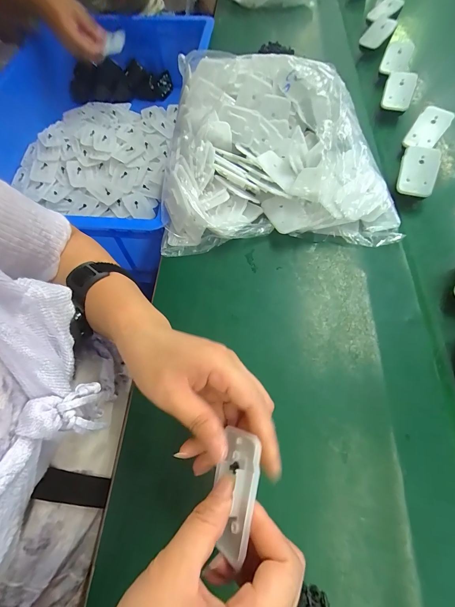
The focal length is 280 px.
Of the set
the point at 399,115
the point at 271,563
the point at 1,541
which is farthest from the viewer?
the point at 399,115

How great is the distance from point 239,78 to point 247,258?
0.26 m

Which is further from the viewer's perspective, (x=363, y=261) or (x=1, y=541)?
(x=363, y=261)

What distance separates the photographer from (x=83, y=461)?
0.26m

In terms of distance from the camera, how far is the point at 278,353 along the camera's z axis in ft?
0.97

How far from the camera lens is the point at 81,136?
1.886 feet

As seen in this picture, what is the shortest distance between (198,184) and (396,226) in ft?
0.81

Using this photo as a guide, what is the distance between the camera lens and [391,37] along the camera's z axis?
0.48 metres

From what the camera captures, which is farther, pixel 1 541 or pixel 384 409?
pixel 384 409

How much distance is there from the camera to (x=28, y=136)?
733 mm

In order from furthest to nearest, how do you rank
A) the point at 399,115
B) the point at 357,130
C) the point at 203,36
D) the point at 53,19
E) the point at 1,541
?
the point at 203,36 > the point at 53,19 > the point at 399,115 > the point at 357,130 > the point at 1,541

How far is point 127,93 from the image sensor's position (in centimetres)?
65.9

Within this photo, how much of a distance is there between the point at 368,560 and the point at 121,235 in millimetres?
428

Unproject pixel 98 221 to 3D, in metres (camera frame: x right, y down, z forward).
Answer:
(-0.171, -0.110, 0.373)

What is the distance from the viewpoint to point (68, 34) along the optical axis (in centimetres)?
51.9

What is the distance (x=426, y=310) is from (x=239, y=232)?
8.85 inches

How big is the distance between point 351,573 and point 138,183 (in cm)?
62.6

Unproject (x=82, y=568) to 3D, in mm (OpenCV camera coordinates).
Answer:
(-138, 253, 267)

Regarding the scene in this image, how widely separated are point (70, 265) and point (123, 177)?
13.74 inches

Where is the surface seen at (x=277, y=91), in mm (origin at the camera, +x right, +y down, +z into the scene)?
(66, -280, 370)

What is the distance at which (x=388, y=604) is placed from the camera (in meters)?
0.20

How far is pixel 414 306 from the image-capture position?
30.3cm
